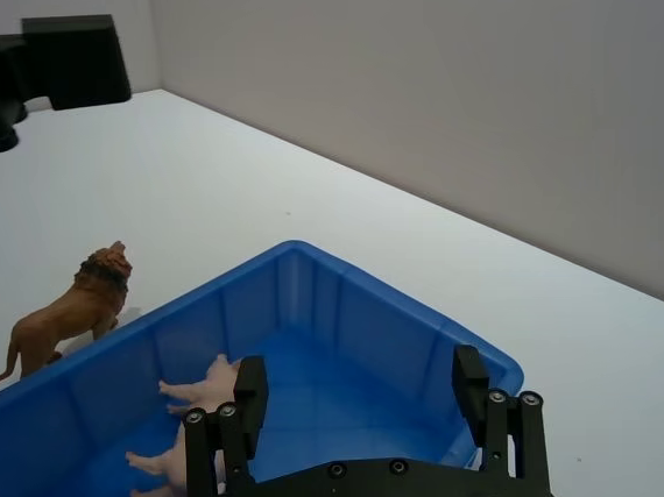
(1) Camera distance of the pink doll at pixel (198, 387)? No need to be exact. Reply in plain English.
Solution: The distance from the camera to the pink doll at pixel (198, 387) comes out to 264 millimeters.
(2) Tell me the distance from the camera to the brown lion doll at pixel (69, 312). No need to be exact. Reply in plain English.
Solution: The brown lion doll at pixel (69, 312) lies at roughly 291 millimeters from the camera.
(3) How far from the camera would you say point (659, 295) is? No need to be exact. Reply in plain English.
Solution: Looking through the camera, point (659, 295) is about 419 millimeters away.
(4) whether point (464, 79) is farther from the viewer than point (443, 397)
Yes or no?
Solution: Yes
